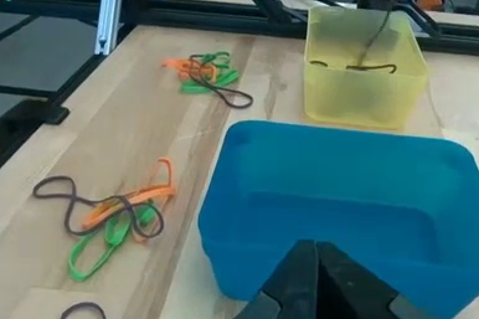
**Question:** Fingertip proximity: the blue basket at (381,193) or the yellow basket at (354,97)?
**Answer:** The blue basket sits closer.

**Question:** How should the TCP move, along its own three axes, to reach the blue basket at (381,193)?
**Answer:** The gripper should go 3.0 inches right, 2.7 inches down and 8.8 inches forward.

